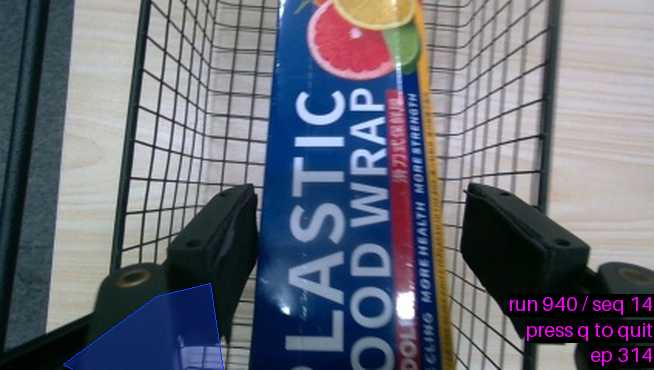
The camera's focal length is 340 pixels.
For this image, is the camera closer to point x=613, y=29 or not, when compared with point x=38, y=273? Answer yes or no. Yes
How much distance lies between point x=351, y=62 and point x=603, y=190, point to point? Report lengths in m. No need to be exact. 0.20
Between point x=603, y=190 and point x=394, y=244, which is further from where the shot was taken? point x=603, y=190
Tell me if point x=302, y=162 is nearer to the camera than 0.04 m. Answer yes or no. No
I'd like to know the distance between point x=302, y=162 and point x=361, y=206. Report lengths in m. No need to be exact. 0.02
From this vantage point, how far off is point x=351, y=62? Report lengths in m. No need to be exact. 0.09
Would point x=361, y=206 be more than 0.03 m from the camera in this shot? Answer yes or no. Yes
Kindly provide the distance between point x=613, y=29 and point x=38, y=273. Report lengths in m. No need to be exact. 1.18
